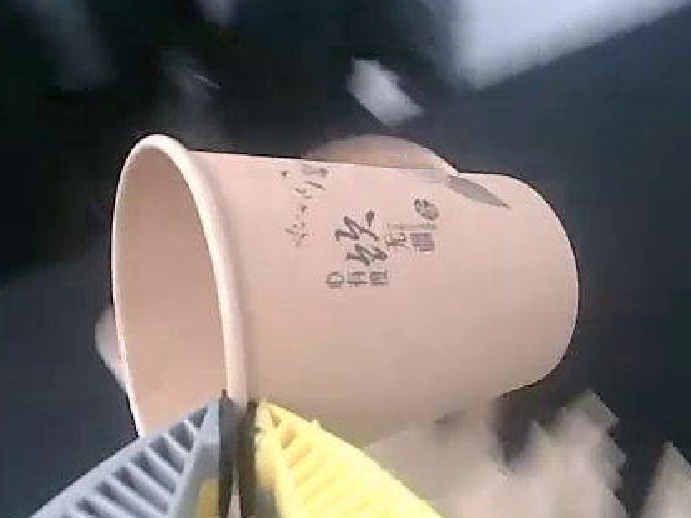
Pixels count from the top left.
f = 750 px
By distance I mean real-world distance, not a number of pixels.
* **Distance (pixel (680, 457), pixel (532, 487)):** 81 mm
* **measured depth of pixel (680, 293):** 468 mm
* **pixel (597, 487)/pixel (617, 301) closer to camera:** pixel (597, 487)
